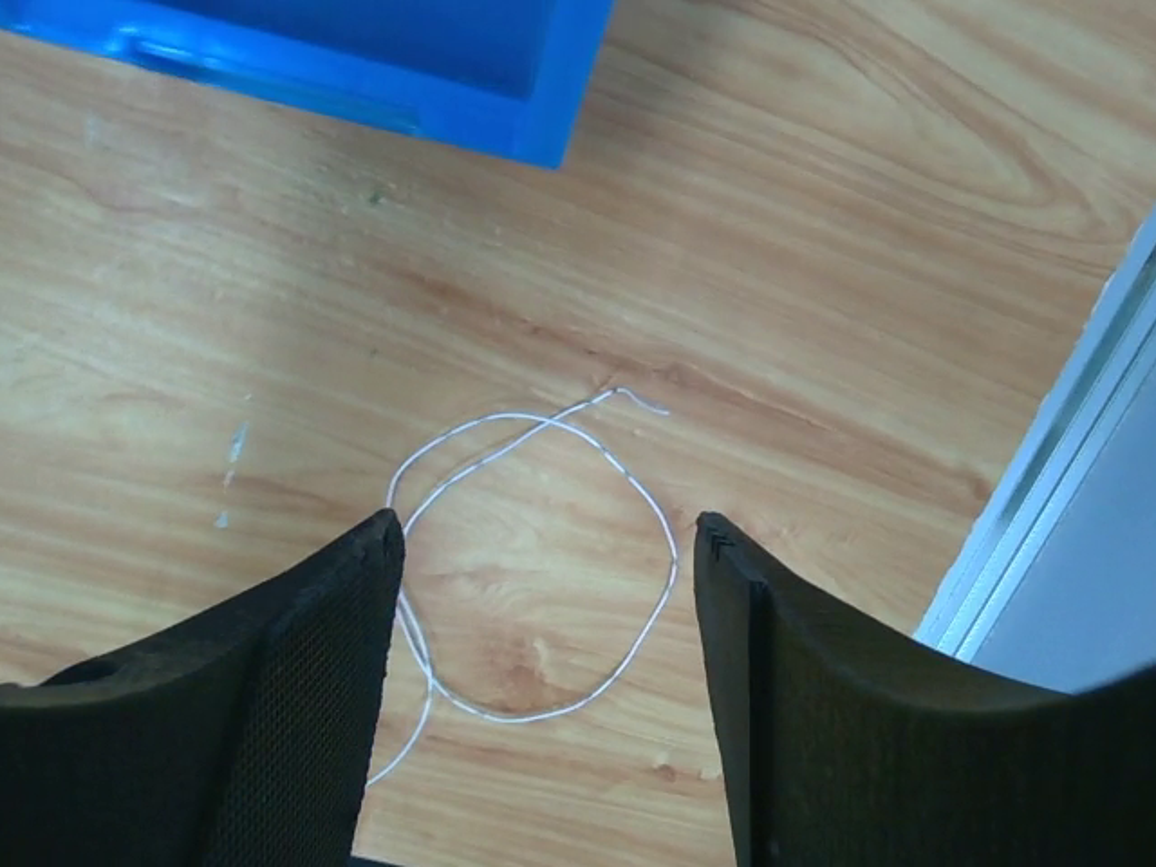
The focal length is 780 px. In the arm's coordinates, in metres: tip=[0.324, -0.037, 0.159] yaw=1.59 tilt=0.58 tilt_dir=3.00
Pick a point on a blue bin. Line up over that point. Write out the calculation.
Blue bin: at (320, 58)
Going straight down, the gripper lands at: (524, 369)
Offset right in the picture ≈ -0.053 m
Offset up in the picture ≈ 0.095 m
Picture right, in the arm's axes = (cos(yaw), sin(yaw)) = (cos(1.59), sin(1.59)) = (-0.019, 1.000)
Picture up, in the arm's axes = (-sin(yaw), cos(yaw)) = (-1.000, -0.019)
Move = offset right × picture right + offset up × picture up = -0.053 × (-0.019, 1.000) + 0.095 × (-1.000, -0.019) = (-0.094, -0.055) m
Goal = tip + move = (0.324, -0.037) + (-0.094, -0.055) = (0.230, -0.092) m
Length of the move = √((-0.094)² + (-0.055)²) = 0.109 m
Lined up before the move (within 0.02 m)? 0.109 ≥ 0.02, so no
